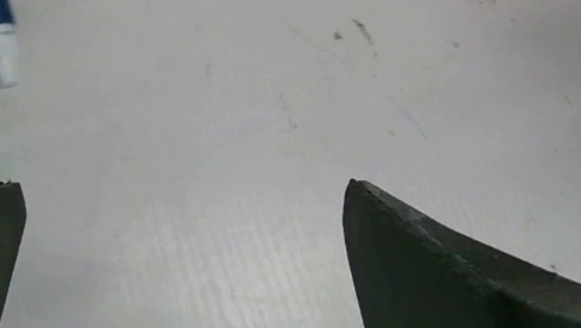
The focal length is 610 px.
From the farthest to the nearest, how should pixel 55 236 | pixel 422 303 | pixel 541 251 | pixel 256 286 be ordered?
pixel 541 251, pixel 256 286, pixel 55 236, pixel 422 303

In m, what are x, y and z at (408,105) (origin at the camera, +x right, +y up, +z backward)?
(0.062, 0.032, -0.344)

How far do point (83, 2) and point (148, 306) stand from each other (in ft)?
0.511

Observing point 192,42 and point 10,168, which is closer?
point 10,168

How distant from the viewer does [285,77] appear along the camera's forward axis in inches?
12.76

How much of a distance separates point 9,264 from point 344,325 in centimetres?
19.7

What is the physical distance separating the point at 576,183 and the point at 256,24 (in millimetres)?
197

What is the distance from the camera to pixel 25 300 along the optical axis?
0.256 metres

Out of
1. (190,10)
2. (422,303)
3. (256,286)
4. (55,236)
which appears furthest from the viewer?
(190,10)

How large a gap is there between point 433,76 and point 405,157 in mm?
53

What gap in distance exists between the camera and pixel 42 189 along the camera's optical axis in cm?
26.9

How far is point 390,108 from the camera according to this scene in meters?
0.340

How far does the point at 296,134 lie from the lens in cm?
31.8

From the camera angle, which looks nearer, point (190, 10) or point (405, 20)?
point (190, 10)

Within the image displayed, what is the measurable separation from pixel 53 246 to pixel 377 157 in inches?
6.68

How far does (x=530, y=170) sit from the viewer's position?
0.358 m

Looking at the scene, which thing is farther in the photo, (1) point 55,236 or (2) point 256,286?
(2) point 256,286

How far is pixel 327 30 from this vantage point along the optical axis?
1.114 feet

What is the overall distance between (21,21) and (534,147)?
0.285 metres

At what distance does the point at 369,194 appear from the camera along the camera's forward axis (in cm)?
13.5

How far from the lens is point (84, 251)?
26.9 centimetres

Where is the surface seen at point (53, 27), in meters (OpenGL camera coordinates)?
(-0.119, 0.069, -0.289)

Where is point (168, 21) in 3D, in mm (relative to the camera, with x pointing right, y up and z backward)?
(-64, 75, -310)
